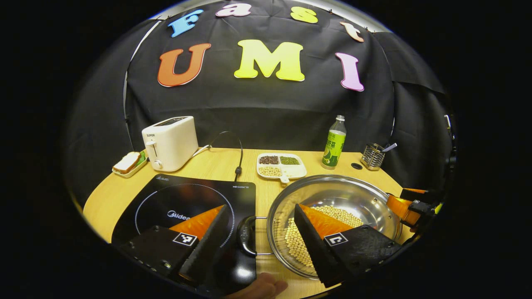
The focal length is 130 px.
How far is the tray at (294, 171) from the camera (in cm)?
37.2
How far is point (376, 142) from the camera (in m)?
0.543
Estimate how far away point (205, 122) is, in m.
0.574
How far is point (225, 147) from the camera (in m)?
0.630
